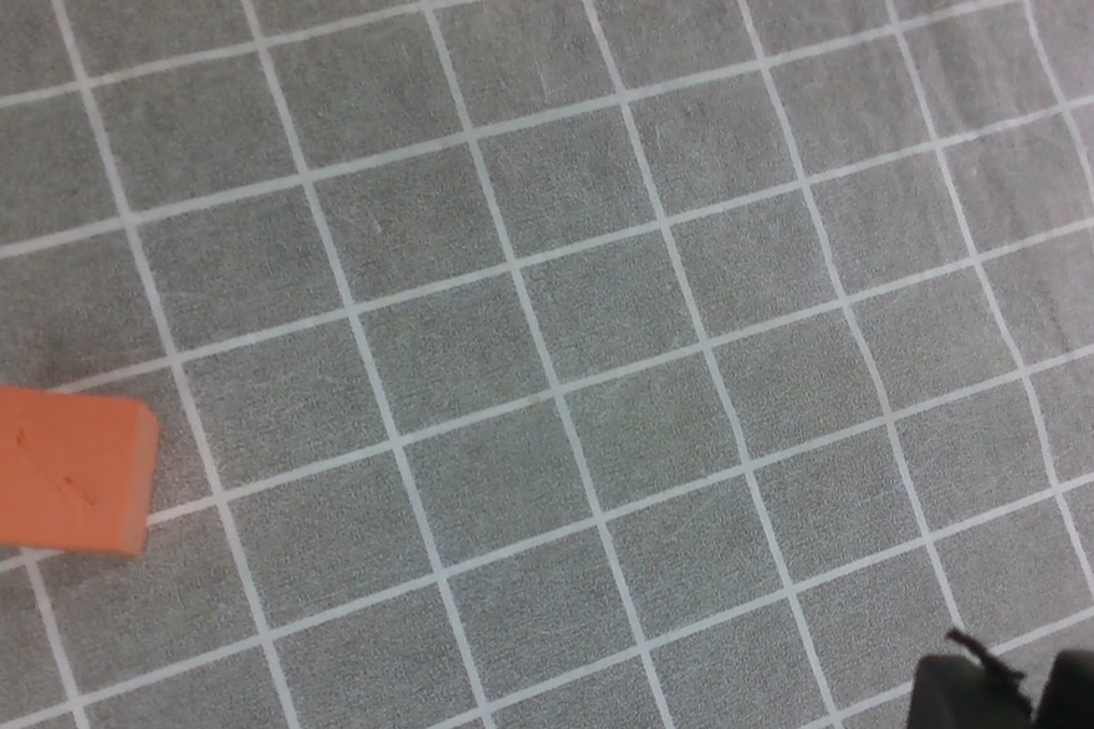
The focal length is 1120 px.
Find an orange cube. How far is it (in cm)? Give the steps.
Pixel: (57, 472)
Edge pixels: (52, 548), (68, 394)
Apparent size = √((68 - 52)² + (548 - 394)²) = 155 px
True size ≈ 3.6 cm
Depth = focal length · true size / apparent size = 1120 · 3.6 / 155 = 26.0 cm
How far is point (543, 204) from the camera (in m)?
0.339
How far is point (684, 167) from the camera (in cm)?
35.2
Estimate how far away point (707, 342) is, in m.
0.346
